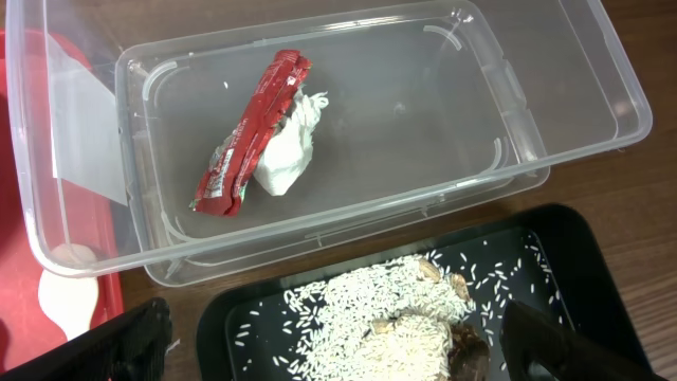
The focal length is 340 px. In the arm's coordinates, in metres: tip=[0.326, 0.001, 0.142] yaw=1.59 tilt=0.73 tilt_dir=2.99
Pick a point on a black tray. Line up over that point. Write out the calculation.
Black tray: at (546, 233)
Spot straight below the gripper: (303, 301)
Offset right in the image ~ 0.184 m
Offset up in the image ~ 0.049 m
Image right, in the arm's axes = (cos(yaw), sin(yaw)) = (cos(1.59), sin(1.59)) = (-0.019, 1.000)
Image up, in the arm's axes = (-sin(yaw), cos(yaw)) = (-1.000, -0.019)
Move = offset right * image right + offset up * image up = 0.184 * (-0.019, 1.000) + 0.049 * (-1.000, -0.019) = (-0.052, 0.183) m
Target = tip + move = (0.326, 0.001) + (-0.052, 0.183) = (0.274, 0.184) m
Distance to move = sqrt((-0.052)**2 + 0.183**2) = 0.190 m
Lined up before the move (within 0.02 m)? 0.190 >= 0.02, so no
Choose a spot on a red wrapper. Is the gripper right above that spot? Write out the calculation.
Red wrapper: at (219, 195)
Spot straight below the gripper: (303, 301)
Offset right in the image ~ -0.055 m
Offset up in the image ~ 0.062 m
Image right, in the arm's axes = (cos(yaw), sin(yaw)) = (cos(1.59), sin(1.59)) = (-0.019, 1.000)
Image up, in the arm's axes = (-sin(yaw), cos(yaw)) = (-1.000, -0.019)
Move = offset right * image right + offset up * image up = -0.055 * (-0.019, 1.000) + 0.062 * (-1.000, -0.019) = (-0.061, -0.056) m
Target = tip + move = (0.326, 0.001) + (-0.061, -0.056) = (0.265, -0.055) m
Distance to move = sqrt((-0.061)**2 + (-0.056)**2) = 0.083 m
Lined up (within 0.02 m)? 0.083 >= 0.02, so no
